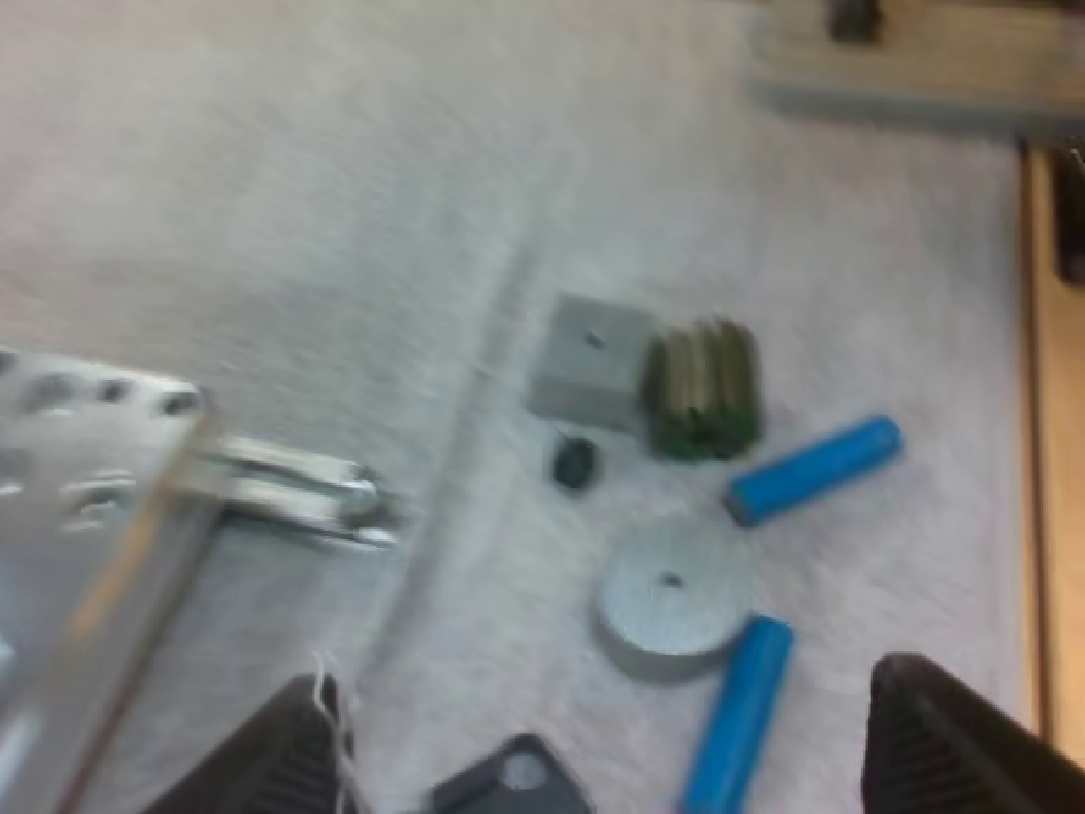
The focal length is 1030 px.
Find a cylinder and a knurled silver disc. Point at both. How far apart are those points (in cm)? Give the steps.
Cylinder: pixel (740, 719), depth ≈ 30.4 cm
Knurled silver disc: pixel (675, 592), depth ≈ 31.5 cm
Difference across the image ≈ 4.0 cm
Depth difference = 31.5 − 30.4 = 1.1 cm
Total distance = √(difference across the image² + depth difference²) = √(4.0² + 1.1²) = 4.1 cm
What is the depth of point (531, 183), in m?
0.461
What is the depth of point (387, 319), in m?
0.417
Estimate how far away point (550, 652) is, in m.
0.332
